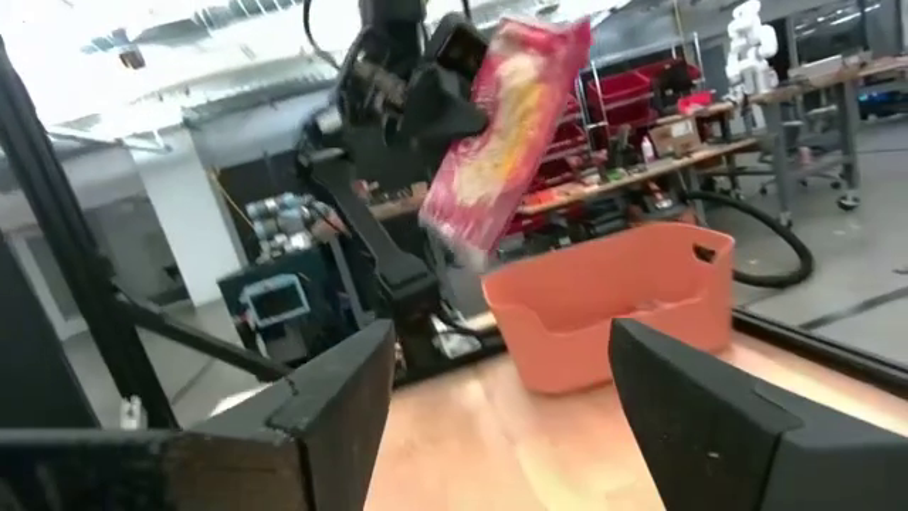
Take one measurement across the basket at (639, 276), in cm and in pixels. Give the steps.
True size ≈ 24.2 cm
Edge pixels: (504, 338), (731, 274)
Size in pixels = √((731 − 504)² + (338 − 274)²) = 236 px
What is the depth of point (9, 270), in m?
2.553
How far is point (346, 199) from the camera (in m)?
0.672
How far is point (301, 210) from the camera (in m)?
2.647
